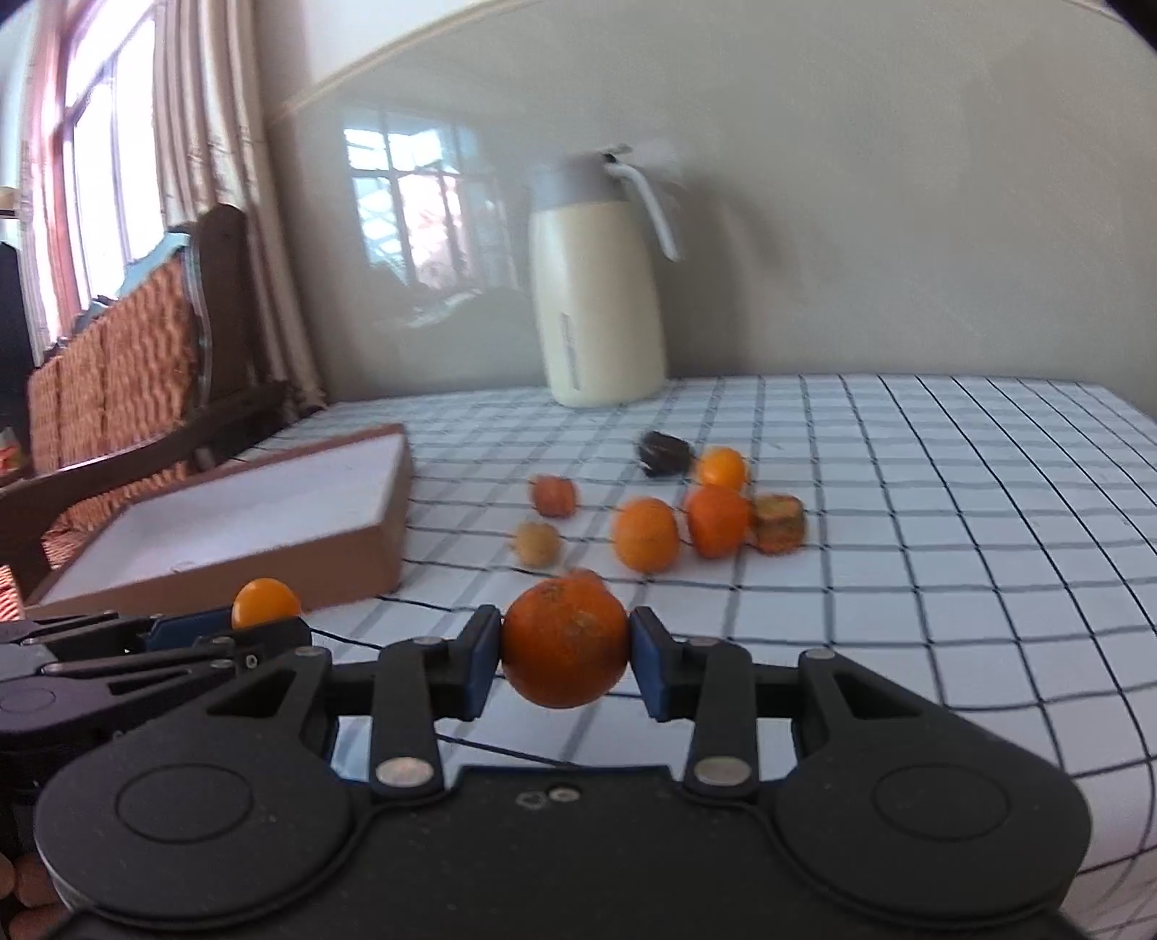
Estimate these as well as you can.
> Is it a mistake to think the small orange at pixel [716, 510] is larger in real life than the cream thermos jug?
yes
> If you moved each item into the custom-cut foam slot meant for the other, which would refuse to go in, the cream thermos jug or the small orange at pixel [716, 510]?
the cream thermos jug
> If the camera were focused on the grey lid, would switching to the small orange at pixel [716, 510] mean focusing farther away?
no
